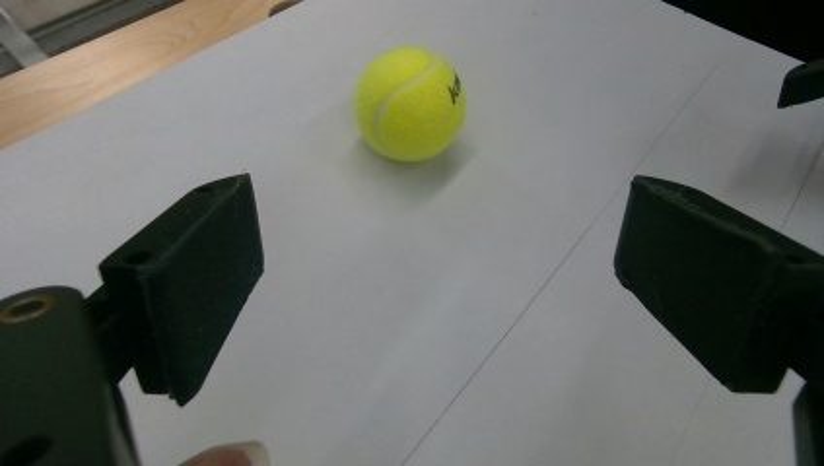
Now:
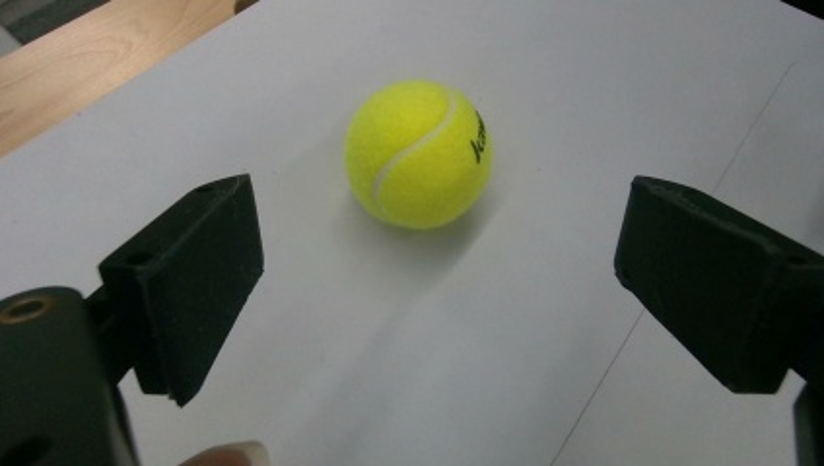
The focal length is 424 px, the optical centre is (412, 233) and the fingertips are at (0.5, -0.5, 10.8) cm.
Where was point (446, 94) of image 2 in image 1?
[430, 53]
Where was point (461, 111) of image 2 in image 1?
[441, 65]
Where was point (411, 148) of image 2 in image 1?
[403, 87]
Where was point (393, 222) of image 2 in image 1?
[390, 155]
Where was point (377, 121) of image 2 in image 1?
[379, 69]
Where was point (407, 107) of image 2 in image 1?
[401, 59]
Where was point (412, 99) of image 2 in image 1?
[406, 55]
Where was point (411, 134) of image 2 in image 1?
[404, 77]
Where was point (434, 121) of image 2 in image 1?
[421, 69]
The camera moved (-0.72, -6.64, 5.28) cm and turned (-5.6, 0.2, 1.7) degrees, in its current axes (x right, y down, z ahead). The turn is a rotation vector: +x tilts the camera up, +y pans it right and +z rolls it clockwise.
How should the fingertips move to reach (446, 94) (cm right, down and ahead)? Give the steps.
Same point in image 1: (430, 53)
Lens distortion: small
With the camera's turn undone = (430, 53) rotated by (5.6, -0.2, -1.7) degrees = (423, 1)
Parallax in y = 1 - 94 = -93 px
Pixels from centre = 1 - 233 = -232 px
Depth = (focal length * move down - pixels from centre * move ahead) / parallax = (424 * (-6.64) - (-232) * 5.28) / (-93) = (-2815.36 - (-1224.96)) / (-93) = -1590.4 / (-93) = 17.1 cm
Right of the camera = (x - centre x) * depth / focal length = (446 - 412) * 17.1 / 424 = 1.4 cm
Down from the camera = (y - centre y) * depth / focal length = (94 - 233) * 17.1 / 424 = -5.6 cm
From the fingertips = (right, down, depth) - fingertips = (1.4, -5.6, 17.1) - (0.5, -0.5, 10.8) = (0.9, -5.1, 6.3) cm
Between the fingers? no
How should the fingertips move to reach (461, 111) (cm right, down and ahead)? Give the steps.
Same point in image 1: (441, 65)
Lens distortion: small
With the camera's turn undone = (441, 65) rotated by (5.6, -0.2, -1.7) degrees = (435, 14)
Parallax in y = 14 - 111 = -97 px
Pixels from centre = 14 - 233 = -219 px
Depth = (focal length * move down - pixels from centre * move ahead) / parallax = (424 * (-6.64) - (-219) * 5.28) / (-97) = (-2815.36 - (-1156.32)) / (-97) = -1659.04 / (-97) = 17.1 cm
Right of the camera = (x - centre x) * depth / focal length = (461 - 412) * 17.1 / 424 = 2.0 cm
Down from the camera = (y - centre y) * depth / focal length = (111 - 233) * 17.1 / 424 = -4.9 cm
From the fingertips = (right, down, depth) - fingertips = (2.0, -4.9, 17.1) - (0.5, -0.5, 10.8) = (1.5, -4.4, 6.3) cm
Between the fingers? no
